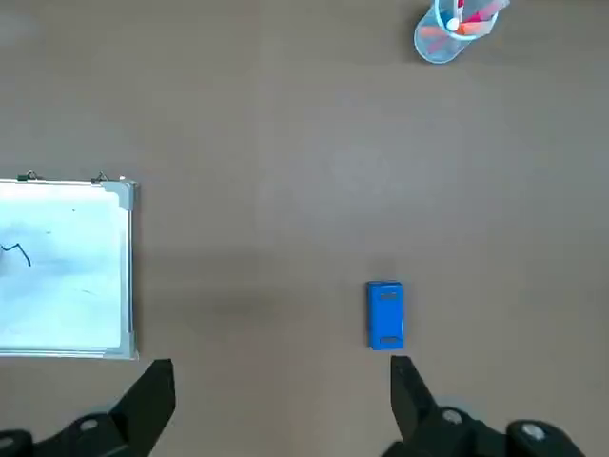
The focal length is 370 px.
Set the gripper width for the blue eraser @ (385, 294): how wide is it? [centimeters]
Looks like 5.7 cm.
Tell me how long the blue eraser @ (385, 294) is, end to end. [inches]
I make the blue eraser @ (385, 294) about 4.3 in.
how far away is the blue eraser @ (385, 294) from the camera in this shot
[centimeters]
Somewhere near 59.4 cm.
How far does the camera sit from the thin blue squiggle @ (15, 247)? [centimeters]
I'd say 60.5 cm.
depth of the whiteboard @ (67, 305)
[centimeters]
Somewhere near 61.3 cm.
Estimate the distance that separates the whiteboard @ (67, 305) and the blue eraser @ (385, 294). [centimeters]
Just about 53.0 cm.
